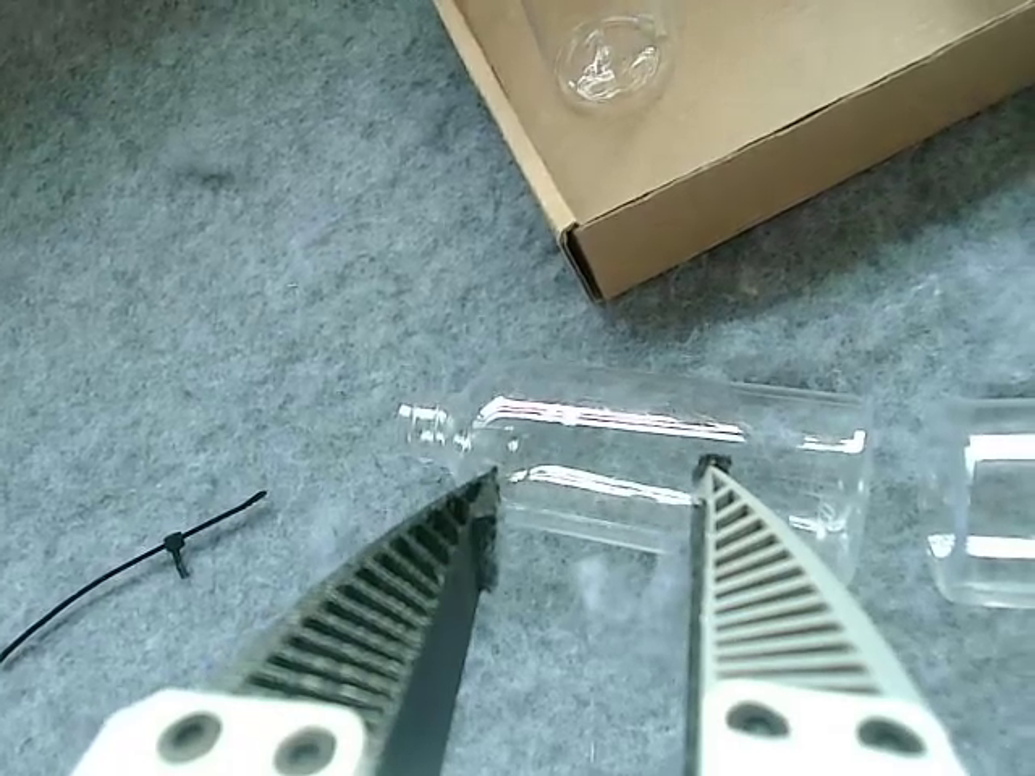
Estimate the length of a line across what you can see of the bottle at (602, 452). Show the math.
Physical size ≈ 12.6 cm
Edge pixels: (404, 425), (867, 490)
Size in pixels = √((867 - 404)² + (490 - 425)²) = 468 px
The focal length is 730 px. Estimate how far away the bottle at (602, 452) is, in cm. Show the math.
Depth = focal length · physical size / size in pixels = 730 · 12.6 / 468 = 19.7 cm
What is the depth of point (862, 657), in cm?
8.4
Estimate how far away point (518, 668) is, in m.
0.187
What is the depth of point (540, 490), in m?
0.199
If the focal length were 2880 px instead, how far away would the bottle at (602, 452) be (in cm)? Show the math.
Depth = focal length · physical size / size in pixels = 2880 · 12.6 / 468 = 77.5 cm
